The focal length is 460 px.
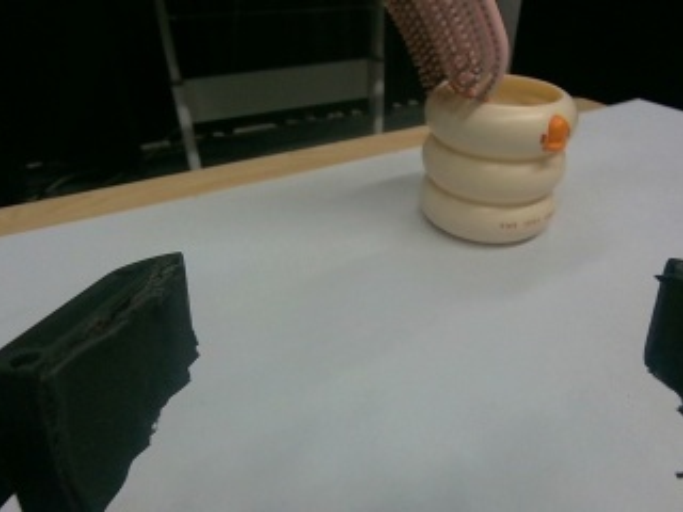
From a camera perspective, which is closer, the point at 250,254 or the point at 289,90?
the point at 250,254

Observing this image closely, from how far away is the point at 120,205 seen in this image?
42.5 cm

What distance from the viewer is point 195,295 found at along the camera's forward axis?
0.961ft

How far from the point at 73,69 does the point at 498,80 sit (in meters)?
1.62

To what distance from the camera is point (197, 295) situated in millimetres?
293

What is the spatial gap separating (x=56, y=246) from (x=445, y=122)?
28.5 centimetres

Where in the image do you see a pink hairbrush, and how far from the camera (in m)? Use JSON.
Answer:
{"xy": [447, 39], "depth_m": 0.264}

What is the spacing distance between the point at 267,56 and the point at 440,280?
1.87 metres

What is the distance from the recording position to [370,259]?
12.59 inches

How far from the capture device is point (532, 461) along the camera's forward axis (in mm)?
193

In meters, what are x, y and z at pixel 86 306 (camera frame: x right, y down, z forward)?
(-0.038, 0.007, 0.072)

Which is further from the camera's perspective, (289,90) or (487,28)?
(289,90)

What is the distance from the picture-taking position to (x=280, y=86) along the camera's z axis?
176.0 centimetres

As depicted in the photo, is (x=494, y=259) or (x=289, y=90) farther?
(x=289, y=90)

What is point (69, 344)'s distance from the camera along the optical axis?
0.06 metres

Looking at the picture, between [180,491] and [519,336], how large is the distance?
184 mm

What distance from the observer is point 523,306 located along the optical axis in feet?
0.90

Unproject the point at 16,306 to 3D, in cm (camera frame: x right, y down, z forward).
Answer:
(-19.4, 3.0, 29.1)

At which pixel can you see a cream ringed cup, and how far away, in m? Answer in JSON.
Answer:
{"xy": [494, 161], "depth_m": 0.292}
